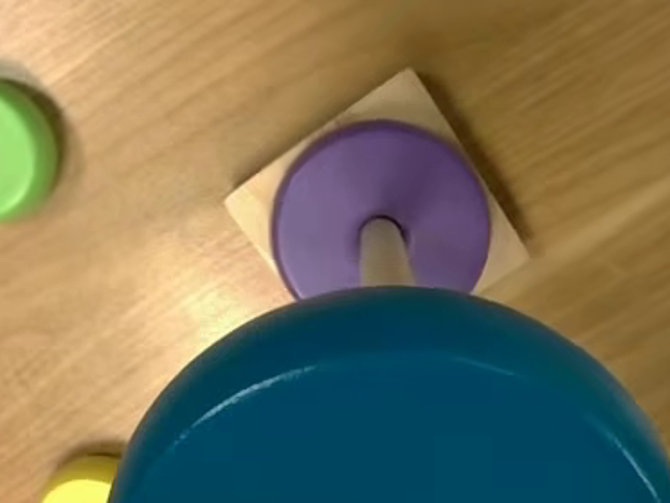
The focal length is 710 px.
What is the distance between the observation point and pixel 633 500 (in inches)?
2.58

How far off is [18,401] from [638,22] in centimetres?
29.3

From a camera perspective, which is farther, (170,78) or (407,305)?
(170,78)

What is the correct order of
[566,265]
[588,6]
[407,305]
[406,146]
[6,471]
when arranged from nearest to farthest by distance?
[407,305] → [406,146] → [588,6] → [566,265] → [6,471]

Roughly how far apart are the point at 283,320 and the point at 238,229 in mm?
217

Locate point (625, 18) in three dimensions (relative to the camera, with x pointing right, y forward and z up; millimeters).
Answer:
(109, 265, 87)

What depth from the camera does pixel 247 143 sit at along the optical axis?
279 millimetres

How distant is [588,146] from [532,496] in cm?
23.3

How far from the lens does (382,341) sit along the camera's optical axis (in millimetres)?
65

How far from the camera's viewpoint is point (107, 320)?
0.296 meters

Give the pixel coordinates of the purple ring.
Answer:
(326,228)

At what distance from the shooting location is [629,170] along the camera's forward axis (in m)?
0.276

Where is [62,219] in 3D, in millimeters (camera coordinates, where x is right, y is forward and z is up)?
(-107, 288, 12)

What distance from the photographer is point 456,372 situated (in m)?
0.064

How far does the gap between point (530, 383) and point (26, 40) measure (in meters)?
0.264

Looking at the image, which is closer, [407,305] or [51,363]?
[407,305]

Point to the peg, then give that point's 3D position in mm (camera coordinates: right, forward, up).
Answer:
[384, 255], at (14, 198, -1)

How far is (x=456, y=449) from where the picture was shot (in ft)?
0.215

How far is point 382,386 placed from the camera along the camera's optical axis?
65 millimetres
